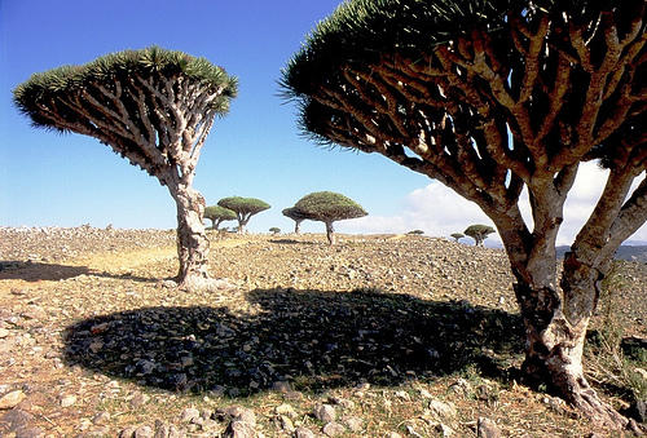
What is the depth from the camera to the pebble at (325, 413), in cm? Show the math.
Edges: (313, 413), (335, 413)
Physical span parallel to the image plane: about 25.6 cm
Span in the image = 335 - 313 = 22 px
Focal length: about 380 px
Depth = focal length * physical span / span in the image = 380 * 25.6 / 22 = 442.2 cm
